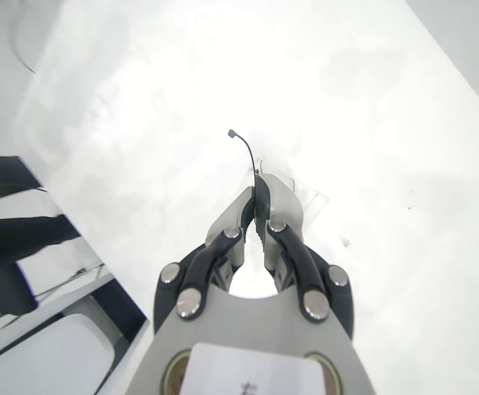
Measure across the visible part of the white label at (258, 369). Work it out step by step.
Physical size: about 3.6 cm
Edge pixels: (186, 369), (322, 369)
Size in pixels = 322 - 186 = 136 px
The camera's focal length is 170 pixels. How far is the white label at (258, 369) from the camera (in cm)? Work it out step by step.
Distance = focal length * physical size / size in pixels = 170 * 3.6 / 136 = 4.5 cm
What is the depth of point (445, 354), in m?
0.208
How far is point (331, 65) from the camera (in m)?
0.182
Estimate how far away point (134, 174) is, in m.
0.274
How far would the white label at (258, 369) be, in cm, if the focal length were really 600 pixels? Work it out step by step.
Distance = focal length * physical size / size in pixels = 600 * 3.6 / 136 = 15.9 cm
